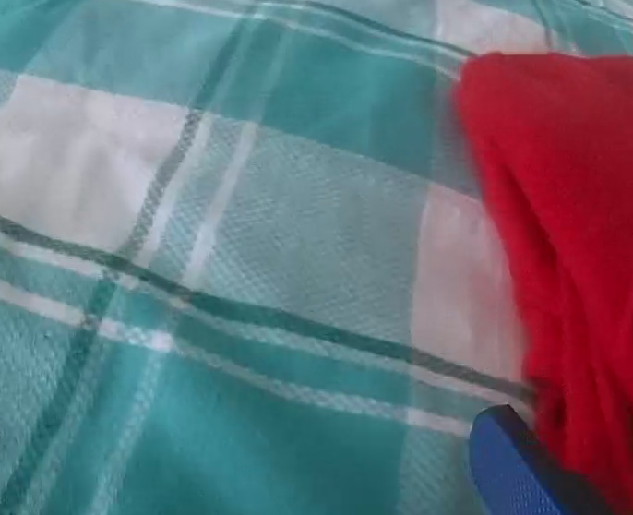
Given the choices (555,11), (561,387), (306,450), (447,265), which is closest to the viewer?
(306,450)

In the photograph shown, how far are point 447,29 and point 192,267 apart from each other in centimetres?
20.1

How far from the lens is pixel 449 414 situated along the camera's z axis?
164mm

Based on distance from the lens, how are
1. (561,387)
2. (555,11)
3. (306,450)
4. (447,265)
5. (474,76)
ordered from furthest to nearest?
(555,11) > (474,76) > (447,265) > (561,387) > (306,450)

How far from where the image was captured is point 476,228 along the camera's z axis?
0.21 metres

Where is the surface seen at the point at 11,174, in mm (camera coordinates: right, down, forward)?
(-104, -29, 174)

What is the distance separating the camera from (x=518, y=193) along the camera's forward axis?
216 mm

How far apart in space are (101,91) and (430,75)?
14.8cm

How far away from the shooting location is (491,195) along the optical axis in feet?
0.72

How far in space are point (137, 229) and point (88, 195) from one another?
0.073 ft

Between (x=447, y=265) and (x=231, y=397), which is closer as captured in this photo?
(x=231, y=397)

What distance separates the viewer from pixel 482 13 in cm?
31.1

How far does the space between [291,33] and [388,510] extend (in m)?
0.20

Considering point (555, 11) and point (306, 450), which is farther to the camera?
point (555, 11)

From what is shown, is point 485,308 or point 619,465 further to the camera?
point 485,308

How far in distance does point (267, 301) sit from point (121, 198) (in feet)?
0.20

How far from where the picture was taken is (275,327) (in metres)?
0.17

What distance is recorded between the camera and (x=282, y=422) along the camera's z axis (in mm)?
148

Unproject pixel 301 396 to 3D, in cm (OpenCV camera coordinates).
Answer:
(-0.4, 3.8, 15.5)

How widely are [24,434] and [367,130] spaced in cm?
16.6

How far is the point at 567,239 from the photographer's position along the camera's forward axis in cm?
19.1

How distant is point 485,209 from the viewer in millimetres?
220

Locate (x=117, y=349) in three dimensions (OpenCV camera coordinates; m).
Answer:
(-0.054, 0.026, 0.148)
